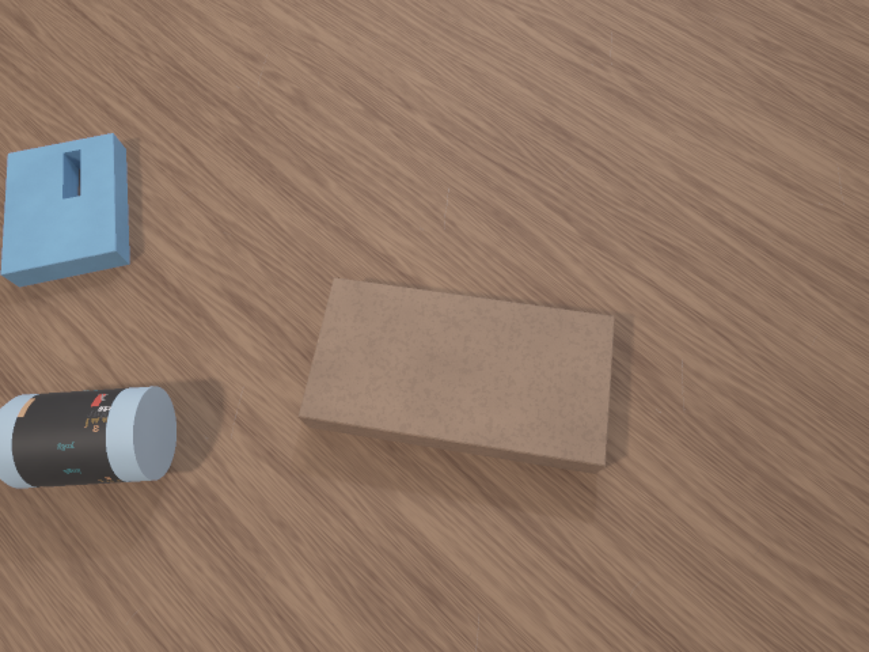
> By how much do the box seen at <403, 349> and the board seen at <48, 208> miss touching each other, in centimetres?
around 16cm
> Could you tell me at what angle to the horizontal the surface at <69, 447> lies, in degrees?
around 25°
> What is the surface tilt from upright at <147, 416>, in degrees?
around 0°
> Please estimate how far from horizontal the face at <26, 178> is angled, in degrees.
around 0°
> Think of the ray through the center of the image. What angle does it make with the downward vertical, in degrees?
around 22°
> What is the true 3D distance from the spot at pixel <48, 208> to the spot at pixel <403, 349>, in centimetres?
around 28cm
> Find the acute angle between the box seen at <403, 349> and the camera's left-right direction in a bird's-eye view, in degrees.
around 10°
